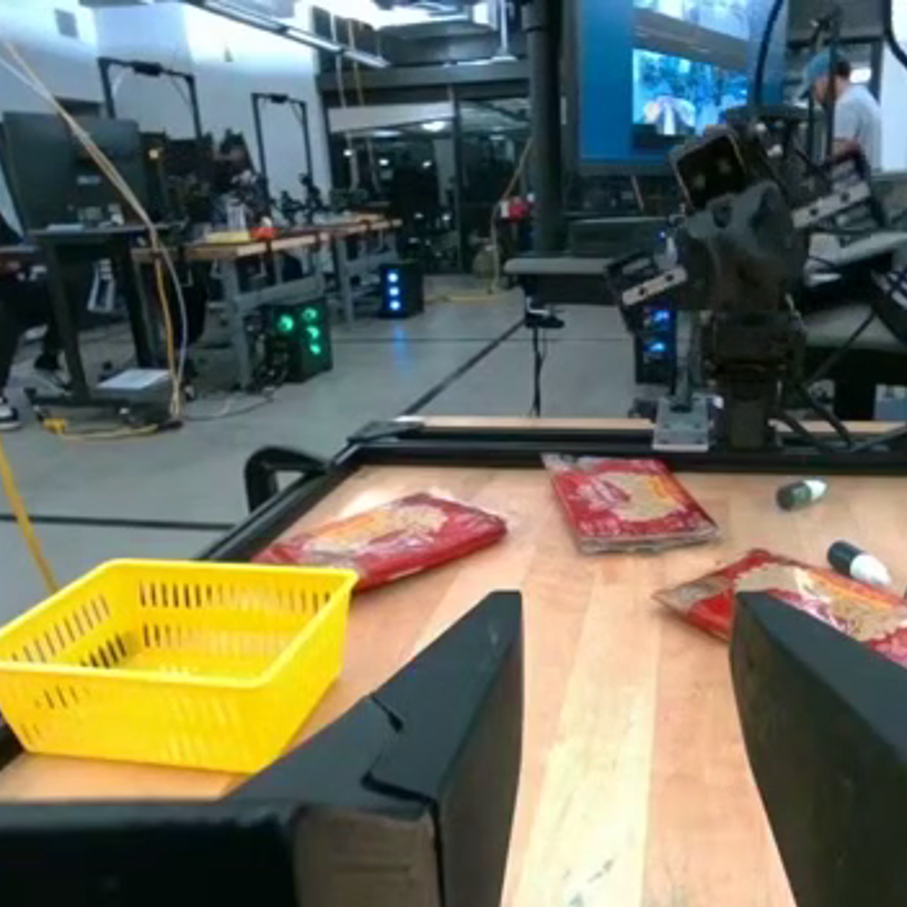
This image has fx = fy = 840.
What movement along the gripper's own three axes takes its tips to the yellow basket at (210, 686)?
15.2 centimetres left, 14.8 centimetres down and 20.2 centimetres forward.
